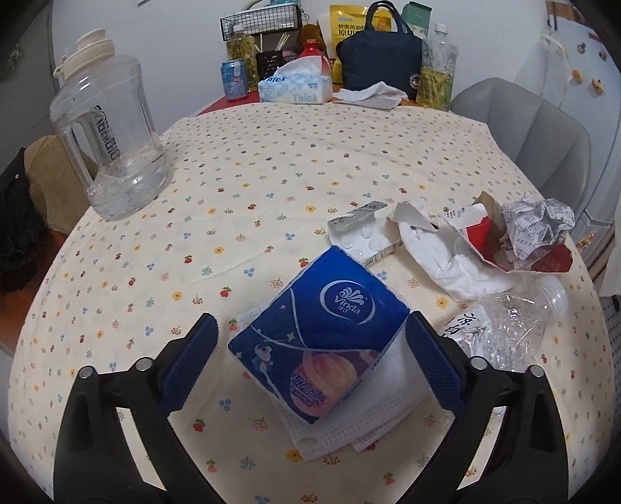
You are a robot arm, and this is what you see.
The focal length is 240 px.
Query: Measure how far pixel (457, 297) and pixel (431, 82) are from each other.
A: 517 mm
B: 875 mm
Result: A
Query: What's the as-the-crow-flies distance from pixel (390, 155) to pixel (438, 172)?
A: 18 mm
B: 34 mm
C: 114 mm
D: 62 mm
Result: D
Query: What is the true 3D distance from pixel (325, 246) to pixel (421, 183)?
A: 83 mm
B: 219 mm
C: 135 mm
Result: C
